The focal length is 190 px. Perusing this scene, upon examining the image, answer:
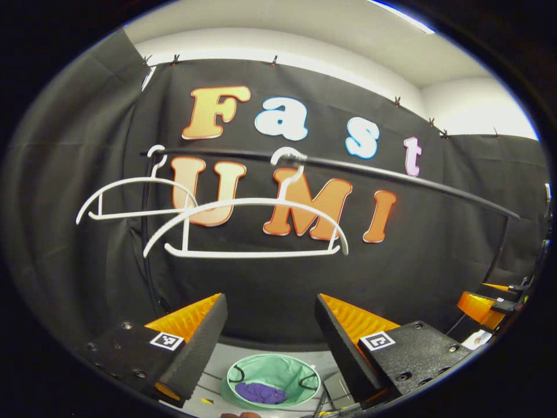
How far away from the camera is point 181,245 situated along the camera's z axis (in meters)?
0.779

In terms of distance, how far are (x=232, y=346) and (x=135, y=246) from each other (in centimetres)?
99.4

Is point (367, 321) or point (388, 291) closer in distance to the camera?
point (367, 321)

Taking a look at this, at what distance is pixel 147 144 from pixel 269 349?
1.602 m

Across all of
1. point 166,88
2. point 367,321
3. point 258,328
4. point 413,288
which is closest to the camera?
point 367,321

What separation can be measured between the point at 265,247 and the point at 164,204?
50.8cm

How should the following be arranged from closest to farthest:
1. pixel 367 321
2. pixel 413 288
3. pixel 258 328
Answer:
pixel 367 321 → pixel 413 288 → pixel 258 328

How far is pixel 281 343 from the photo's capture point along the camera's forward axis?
0.947 m

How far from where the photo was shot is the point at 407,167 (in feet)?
2.246

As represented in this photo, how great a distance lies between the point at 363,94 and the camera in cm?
68.2

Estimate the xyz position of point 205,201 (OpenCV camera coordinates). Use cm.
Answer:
(-29.3, -3.7, 70.7)

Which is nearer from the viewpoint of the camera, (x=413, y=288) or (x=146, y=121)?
(x=146, y=121)

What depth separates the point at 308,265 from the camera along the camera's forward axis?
820 mm

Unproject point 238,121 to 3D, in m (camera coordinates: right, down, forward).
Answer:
(-0.165, -0.416, 0.679)

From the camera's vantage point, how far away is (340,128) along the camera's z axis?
2.363 feet

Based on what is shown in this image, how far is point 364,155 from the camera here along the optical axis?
0.735 m

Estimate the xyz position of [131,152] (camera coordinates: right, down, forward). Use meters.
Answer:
(-0.681, -0.306, 0.628)

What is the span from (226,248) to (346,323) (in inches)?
29.85

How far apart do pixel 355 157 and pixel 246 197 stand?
50.9 centimetres

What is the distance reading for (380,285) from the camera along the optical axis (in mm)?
800

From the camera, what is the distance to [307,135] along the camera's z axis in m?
0.718

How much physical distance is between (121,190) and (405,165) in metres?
1.328

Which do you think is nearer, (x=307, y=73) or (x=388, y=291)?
(x=307, y=73)
